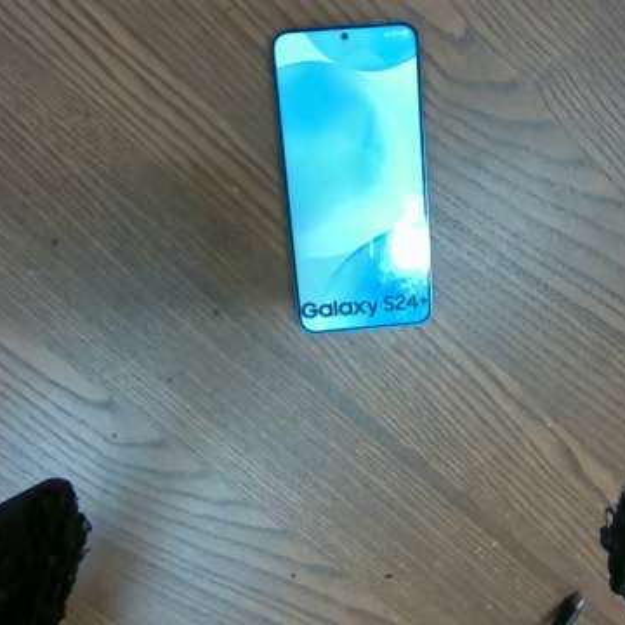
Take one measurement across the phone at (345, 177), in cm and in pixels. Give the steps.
Real size ≈ 7.3 cm
Opposite edges: (286, 182), (424, 172)
Size in the image = √((424 - 286)² + (182 - 172)²) = 138 px
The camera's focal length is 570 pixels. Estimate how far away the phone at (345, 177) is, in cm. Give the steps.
Distance = focal length × real size / size in the image = 570 × 7.3 / 138 = 30.2 cm
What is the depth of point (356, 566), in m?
0.363
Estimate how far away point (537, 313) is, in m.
0.331
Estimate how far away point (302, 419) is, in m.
0.336
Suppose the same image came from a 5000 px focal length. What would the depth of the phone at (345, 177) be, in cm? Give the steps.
Distance = focal length × real size / size in the image = 5000 × 7.3 / 138 = 264.5 cm
